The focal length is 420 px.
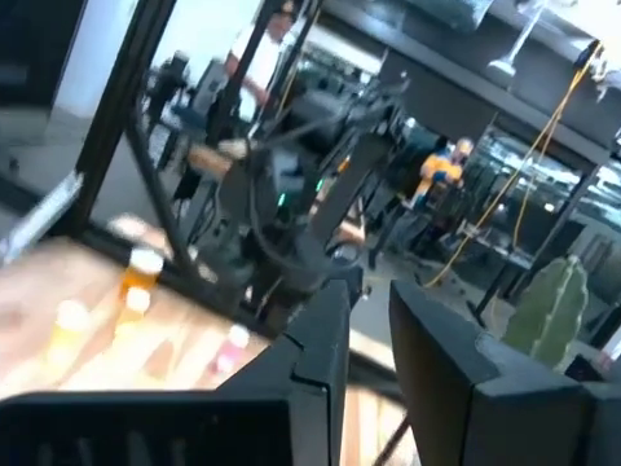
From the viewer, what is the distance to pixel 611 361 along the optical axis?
325.9 centimetres

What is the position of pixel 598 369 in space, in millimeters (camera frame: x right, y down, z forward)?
(2126, 1008, 2938)

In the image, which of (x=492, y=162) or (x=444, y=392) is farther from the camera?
(x=492, y=162)

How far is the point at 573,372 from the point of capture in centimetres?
310.0

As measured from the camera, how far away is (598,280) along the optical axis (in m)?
4.383

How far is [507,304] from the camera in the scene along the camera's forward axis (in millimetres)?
4355

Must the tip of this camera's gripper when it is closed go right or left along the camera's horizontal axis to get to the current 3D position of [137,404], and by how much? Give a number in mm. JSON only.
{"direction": "left", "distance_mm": 32}

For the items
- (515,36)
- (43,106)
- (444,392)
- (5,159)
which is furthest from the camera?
(515,36)

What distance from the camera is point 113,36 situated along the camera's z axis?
3628 mm

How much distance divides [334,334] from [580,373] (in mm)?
3764

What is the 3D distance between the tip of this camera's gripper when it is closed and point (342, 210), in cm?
57.3

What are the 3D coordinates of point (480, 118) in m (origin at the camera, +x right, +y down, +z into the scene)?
(1.723, -1.157, 4.096)

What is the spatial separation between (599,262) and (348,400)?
481.6 centimetres

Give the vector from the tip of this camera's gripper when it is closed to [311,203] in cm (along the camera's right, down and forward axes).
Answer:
(-1.6, -5.0, 36.3)

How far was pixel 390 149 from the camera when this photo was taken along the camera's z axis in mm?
663

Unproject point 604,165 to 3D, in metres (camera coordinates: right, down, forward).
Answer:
(3.065, -0.706, 4.117)

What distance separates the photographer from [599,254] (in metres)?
4.306

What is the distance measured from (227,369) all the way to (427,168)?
3.785m

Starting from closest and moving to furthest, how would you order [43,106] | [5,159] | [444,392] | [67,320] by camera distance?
[444,392] < [67,320] < [5,159] < [43,106]

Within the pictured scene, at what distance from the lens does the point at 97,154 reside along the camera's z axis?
0.641 m

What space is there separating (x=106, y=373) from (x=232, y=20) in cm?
352.0

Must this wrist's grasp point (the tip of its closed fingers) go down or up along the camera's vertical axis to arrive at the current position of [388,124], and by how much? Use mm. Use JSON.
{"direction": "up", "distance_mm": 180}

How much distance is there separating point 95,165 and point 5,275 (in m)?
0.193

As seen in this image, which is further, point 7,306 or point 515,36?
point 515,36

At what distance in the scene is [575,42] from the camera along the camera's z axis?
3808 mm

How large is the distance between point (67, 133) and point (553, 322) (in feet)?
13.085

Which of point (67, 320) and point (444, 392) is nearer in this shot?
point (444, 392)
